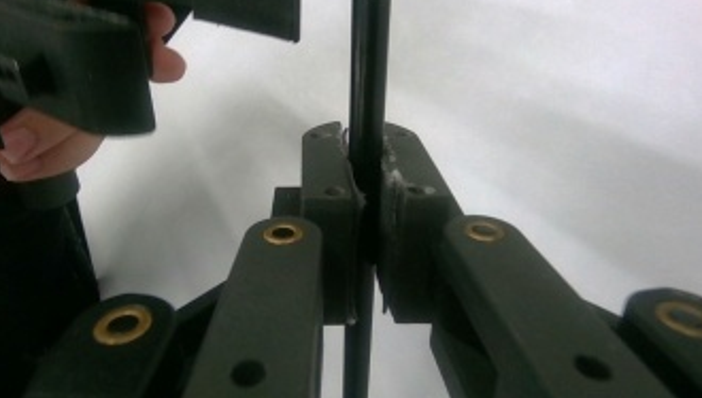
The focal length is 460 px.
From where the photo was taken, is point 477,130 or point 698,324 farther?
point 477,130

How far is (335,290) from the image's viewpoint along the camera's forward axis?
8.4 cm

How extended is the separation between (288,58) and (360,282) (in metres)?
0.21

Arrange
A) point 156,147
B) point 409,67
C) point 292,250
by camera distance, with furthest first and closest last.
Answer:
1. point 156,147
2. point 409,67
3. point 292,250

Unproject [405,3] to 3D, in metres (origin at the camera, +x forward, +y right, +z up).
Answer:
(0.228, 0.027, 0.098)

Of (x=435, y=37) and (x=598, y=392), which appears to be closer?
(x=598, y=392)

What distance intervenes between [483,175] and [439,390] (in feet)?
0.23

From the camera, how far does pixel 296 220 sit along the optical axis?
0.08 meters

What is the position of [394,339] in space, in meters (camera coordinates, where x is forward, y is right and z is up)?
(0.155, 0.014, -0.046)

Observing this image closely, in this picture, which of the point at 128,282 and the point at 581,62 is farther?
the point at 128,282

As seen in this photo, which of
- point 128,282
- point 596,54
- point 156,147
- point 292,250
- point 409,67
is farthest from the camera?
point 156,147

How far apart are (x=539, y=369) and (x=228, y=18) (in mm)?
129

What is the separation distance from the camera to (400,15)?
0.742ft

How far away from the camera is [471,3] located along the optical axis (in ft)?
0.65

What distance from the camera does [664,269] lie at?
0.12 meters

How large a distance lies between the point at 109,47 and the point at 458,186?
0.12m

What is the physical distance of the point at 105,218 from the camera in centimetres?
34.2

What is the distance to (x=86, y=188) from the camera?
0.40m

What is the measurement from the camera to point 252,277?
63mm

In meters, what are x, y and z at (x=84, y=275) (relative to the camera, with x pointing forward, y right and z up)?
(0.295, -0.175, -0.050)

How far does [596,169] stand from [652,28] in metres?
0.05

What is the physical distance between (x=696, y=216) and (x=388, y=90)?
124 mm

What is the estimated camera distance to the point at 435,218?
0.262ft
